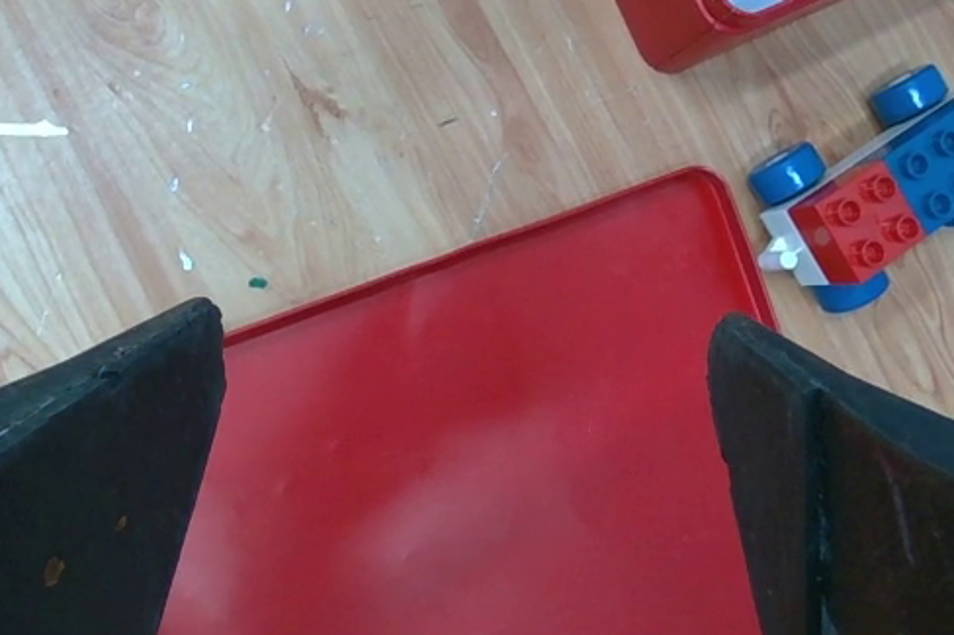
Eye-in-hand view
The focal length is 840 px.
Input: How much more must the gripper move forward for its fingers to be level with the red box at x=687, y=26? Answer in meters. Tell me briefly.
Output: To be level with the red box at x=687, y=26, the gripper must still advance 0.154 m.
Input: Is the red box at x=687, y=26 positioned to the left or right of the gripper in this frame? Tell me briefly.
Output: Measured against the claw, the red box at x=687, y=26 lies right.
